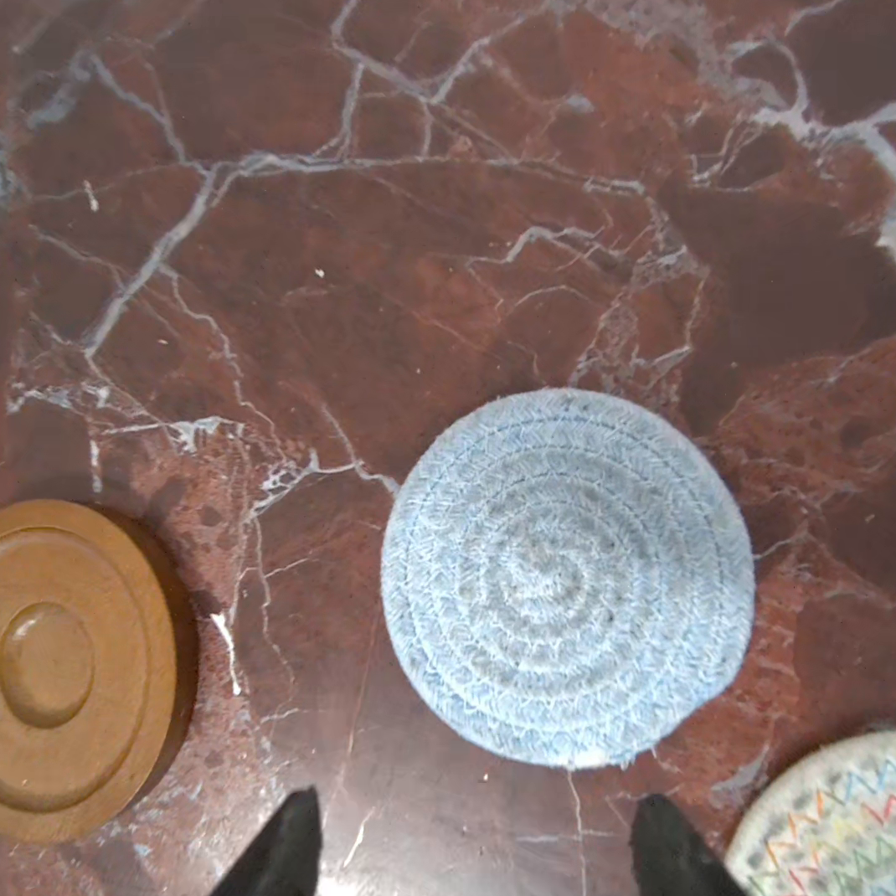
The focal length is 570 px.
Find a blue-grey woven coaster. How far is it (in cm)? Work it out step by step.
Pixel: (567, 577)
Opposite edges: (444, 430), (681, 724)
Apparent span = √((681 - 444)² + (724 - 430)²) = 378 px
Physical span ≈ 10.5 cm
Depth = focal length · physical span / apparent span = 570 · 10.5 / 378 = 15.8 cm
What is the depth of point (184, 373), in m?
0.203
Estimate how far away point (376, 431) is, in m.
0.188
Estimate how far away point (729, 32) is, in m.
0.173
